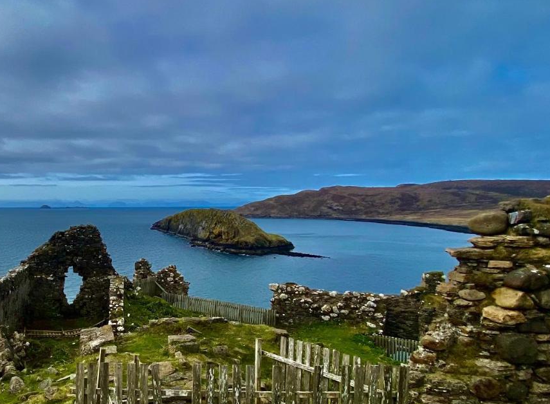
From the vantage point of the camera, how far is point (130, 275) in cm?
5854

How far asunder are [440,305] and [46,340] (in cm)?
1883

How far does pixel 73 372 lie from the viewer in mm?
11919

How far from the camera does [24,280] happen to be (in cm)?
2348

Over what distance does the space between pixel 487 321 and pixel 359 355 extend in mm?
8917

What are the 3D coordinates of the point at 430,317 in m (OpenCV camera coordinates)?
(8.37, 6.28, 21.32)

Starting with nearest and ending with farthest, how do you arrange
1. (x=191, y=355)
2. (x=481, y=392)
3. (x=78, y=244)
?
(x=481, y=392)
(x=191, y=355)
(x=78, y=244)

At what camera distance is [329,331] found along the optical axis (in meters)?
21.9

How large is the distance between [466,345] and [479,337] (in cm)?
42

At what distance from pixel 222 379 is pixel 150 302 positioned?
17.8m

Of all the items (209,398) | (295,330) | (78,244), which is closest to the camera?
(209,398)

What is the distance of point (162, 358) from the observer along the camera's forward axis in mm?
12332

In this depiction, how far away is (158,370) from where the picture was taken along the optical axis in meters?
7.14

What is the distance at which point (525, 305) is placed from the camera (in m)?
10.4

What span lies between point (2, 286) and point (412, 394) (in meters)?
19.0

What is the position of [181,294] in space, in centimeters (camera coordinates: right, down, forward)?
(-723, 719, 3050)

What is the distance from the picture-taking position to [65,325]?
24044 millimetres

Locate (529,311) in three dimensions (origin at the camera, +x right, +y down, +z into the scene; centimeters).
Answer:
(666, 289, 1038)

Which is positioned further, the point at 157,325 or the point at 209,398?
the point at 157,325

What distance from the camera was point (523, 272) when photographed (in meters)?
10.7

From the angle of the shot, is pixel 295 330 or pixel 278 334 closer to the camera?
pixel 278 334

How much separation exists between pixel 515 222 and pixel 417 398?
5.75 m

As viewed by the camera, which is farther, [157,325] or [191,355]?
[157,325]
